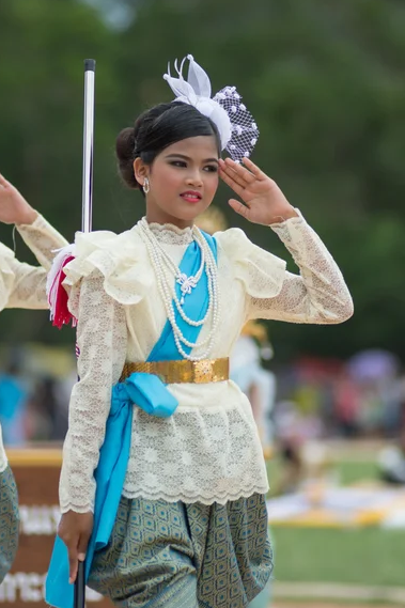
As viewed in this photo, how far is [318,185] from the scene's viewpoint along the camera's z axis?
6441cm

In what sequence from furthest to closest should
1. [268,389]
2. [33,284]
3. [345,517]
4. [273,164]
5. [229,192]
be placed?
[273,164] > [229,192] > [345,517] > [268,389] > [33,284]

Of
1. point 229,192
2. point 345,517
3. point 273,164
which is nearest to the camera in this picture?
point 345,517

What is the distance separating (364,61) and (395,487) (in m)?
38.7

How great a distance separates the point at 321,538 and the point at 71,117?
2816cm

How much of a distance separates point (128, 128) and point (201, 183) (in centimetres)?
65

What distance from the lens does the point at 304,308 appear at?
8.47 metres

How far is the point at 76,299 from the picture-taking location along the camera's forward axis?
26.8 feet

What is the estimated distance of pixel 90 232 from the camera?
8327 millimetres

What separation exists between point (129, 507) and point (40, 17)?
149 feet

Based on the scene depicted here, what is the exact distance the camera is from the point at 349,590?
16.9m

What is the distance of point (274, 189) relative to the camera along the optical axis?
8289 millimetres

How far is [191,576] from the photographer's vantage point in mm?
7747

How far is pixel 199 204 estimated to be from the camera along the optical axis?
27.1 ft

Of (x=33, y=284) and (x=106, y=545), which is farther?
(x=33, y=284)

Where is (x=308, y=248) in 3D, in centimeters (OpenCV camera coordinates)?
(33, -17, 825)

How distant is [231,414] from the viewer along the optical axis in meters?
8.11

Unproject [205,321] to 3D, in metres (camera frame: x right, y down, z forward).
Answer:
(0.01, 0.05, 8.17)

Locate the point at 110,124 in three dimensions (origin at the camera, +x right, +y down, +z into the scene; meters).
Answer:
(-1.75, -3.41, 50.24)

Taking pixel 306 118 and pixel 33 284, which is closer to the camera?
pixel 33 284

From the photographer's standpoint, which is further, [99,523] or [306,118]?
[306,118]

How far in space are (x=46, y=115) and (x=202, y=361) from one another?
140 feet

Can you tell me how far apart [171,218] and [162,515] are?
1093 millimetres
